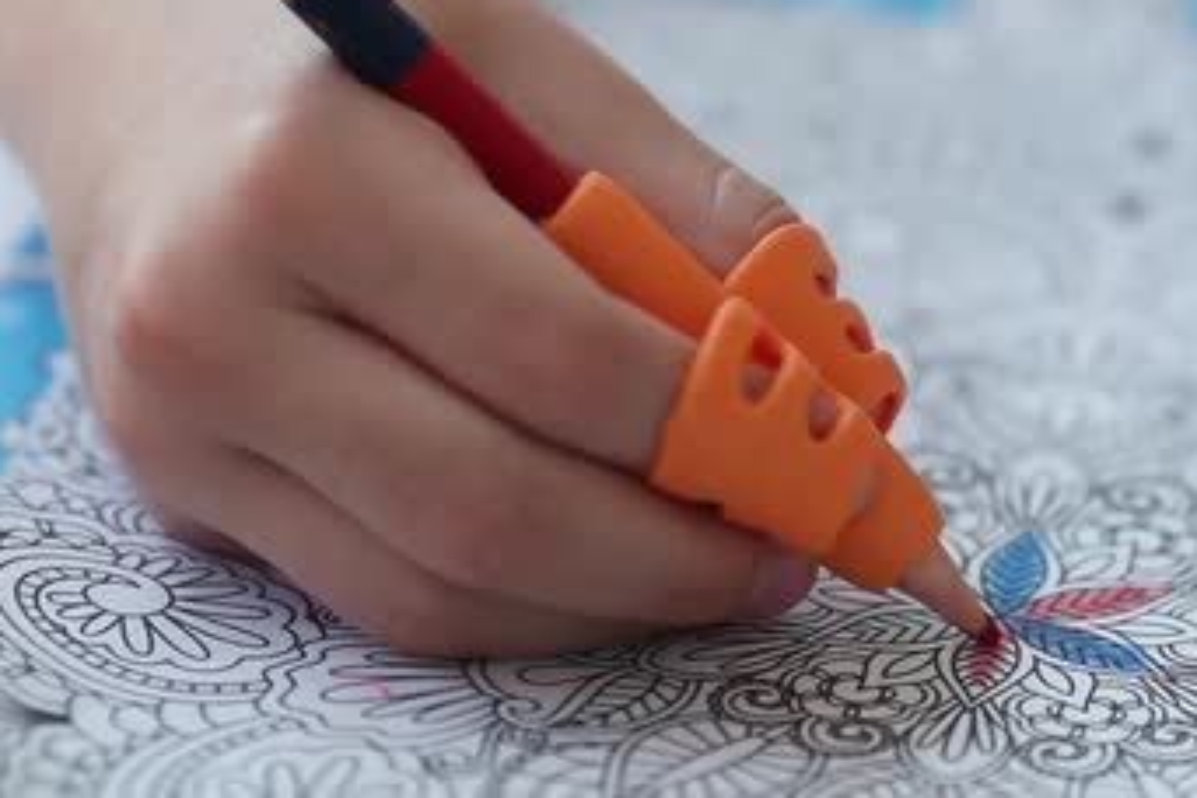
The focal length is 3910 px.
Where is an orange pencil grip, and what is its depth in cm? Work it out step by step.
Position in the image: (775, 418)
Edges: (593, 173), (908, 568)
Size in the image = √((908 − 593)² + (568 − 173)²) = 505 px
Real size ≈ 4.2 cm
Depth = focal length × real size ÷ size in the image = 3910 × 4.2 ÷ 505 = 32.5 cm
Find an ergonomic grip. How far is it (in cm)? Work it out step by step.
Position in the image: (757, 278)
Edges: (558, 211), (901, 369)
Size in the image = √((901 − 558)² + (369 − 211)²) = 378 px
Real size ≈ 3.2 cm
Depth = focal length × real size ÷ size in the image = 3910 × 3.2 ÷ 378 = 33.1 cm
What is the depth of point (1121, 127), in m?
0.456
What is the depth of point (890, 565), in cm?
33.6
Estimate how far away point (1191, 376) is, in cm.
40.4
